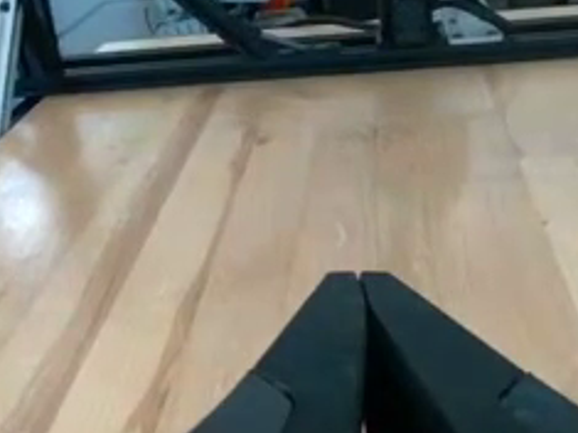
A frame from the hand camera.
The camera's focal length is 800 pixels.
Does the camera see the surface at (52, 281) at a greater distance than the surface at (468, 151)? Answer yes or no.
No

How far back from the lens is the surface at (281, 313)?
Approximately 399 mm

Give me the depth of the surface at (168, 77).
Approximately 741 mm

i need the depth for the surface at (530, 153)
Approximately 529 mm

